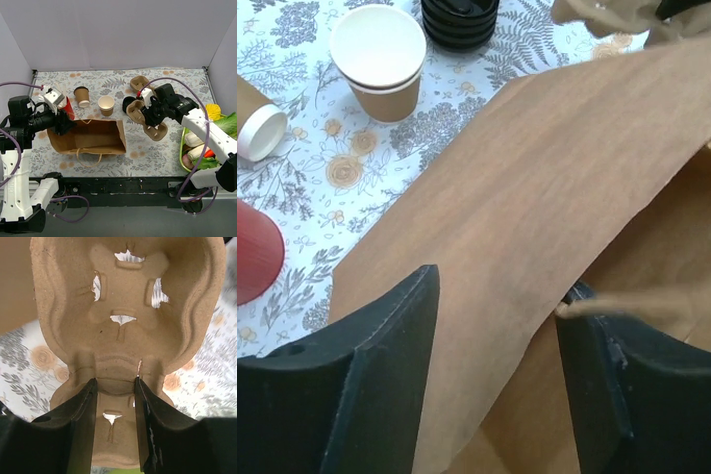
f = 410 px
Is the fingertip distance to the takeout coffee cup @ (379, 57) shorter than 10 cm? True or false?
False.
